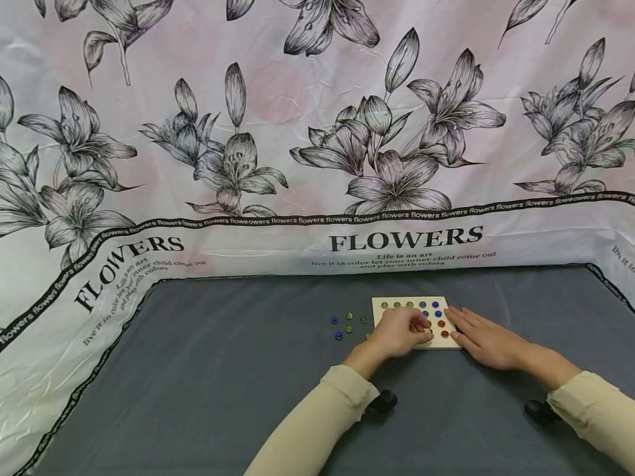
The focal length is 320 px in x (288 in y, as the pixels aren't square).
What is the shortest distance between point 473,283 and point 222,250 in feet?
1.821

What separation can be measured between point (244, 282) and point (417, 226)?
0.428 metres

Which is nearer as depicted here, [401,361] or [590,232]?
[401,361]

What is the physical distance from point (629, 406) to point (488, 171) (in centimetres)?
39.9

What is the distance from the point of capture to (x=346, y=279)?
0.753 m

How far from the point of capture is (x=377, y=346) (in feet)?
1.560

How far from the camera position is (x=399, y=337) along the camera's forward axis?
49.5 cm

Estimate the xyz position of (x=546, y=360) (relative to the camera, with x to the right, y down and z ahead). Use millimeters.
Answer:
(318, 190, 439)

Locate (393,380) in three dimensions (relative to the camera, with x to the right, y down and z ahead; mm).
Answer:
(127, 265, 535)

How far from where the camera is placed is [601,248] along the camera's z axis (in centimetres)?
67.2

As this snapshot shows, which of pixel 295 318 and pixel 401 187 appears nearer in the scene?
pixel 401 187

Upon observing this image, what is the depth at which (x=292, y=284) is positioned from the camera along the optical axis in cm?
75.4

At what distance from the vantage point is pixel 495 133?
0.518m

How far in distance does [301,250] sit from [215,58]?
39.5cm

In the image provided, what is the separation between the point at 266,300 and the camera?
72.2 cm

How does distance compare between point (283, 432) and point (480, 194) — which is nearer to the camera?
point (283, 432)

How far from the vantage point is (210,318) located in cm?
68.9

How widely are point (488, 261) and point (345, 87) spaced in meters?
0.488

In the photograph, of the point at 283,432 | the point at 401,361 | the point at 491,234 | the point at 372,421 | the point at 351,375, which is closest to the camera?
the point at 283,432

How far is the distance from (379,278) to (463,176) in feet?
1.015

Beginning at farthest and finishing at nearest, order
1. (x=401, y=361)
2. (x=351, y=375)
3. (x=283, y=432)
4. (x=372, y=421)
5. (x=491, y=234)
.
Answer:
(x=491, y=234), (x=401, y=361), (x=372, y=421), (x=351, y=375), (x=283, y=432)

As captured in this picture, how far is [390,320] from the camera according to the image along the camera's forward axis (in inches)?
20.18

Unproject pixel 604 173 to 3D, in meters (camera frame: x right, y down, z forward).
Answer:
(0.529, -0.132, 0.580)
